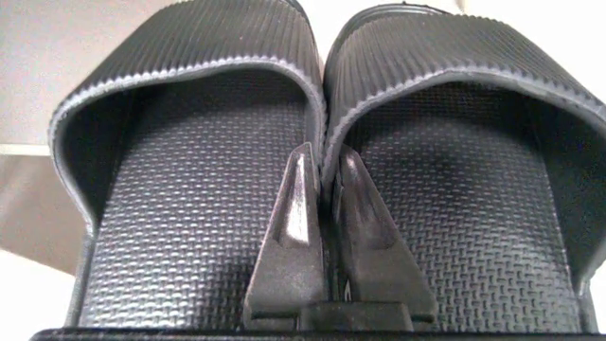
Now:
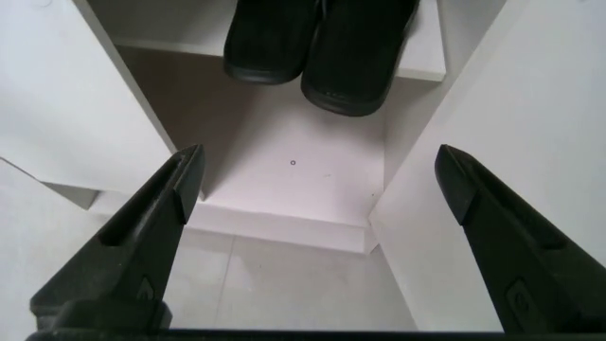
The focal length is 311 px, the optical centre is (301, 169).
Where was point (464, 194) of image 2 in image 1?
on the gripper
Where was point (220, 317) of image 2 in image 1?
out of view
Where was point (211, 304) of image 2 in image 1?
out of view
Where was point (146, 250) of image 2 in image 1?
on the gripper
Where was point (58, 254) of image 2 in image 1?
out of view
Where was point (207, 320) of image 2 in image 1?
out of view
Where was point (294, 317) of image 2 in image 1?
out of view
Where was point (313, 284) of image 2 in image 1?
out of view
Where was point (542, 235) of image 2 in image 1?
on the gripper
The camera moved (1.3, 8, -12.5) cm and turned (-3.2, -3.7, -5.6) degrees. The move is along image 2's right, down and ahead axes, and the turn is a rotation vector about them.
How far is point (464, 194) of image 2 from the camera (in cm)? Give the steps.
Match in image 1: it moves with the camera, so can't triangulate
Estimated depth ≈ 10.2 cm
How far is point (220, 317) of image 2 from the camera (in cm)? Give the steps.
Match in image 1: out of view, so can't triangulate
Estimated depth ≈ 47.5 cm
